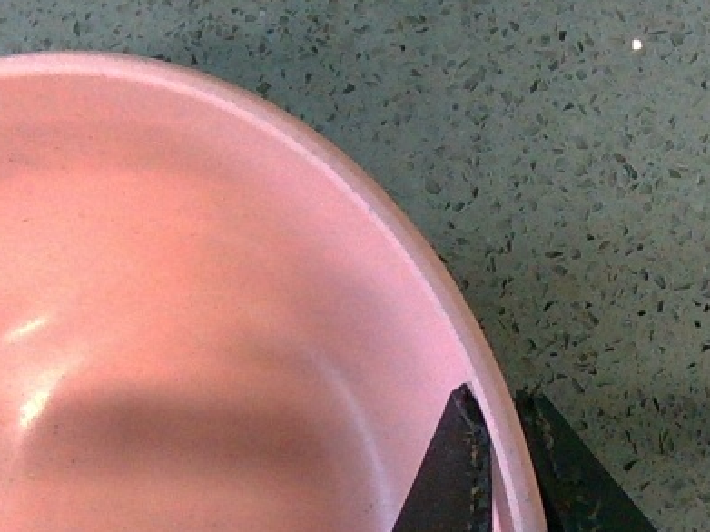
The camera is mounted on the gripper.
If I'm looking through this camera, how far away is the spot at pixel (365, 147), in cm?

~16.6cm

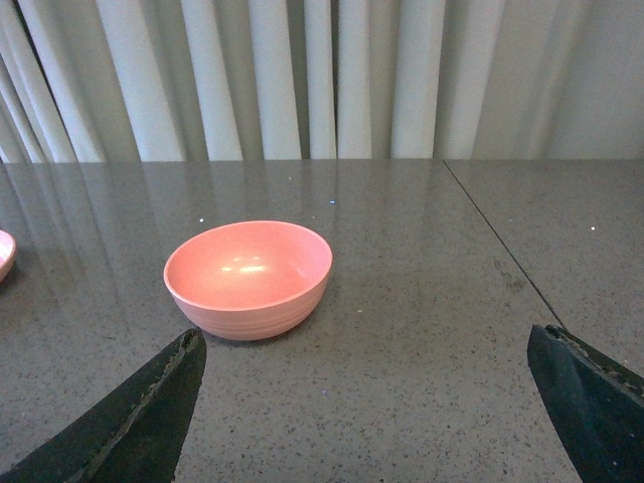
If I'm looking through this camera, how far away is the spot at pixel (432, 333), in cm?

~33.3cm

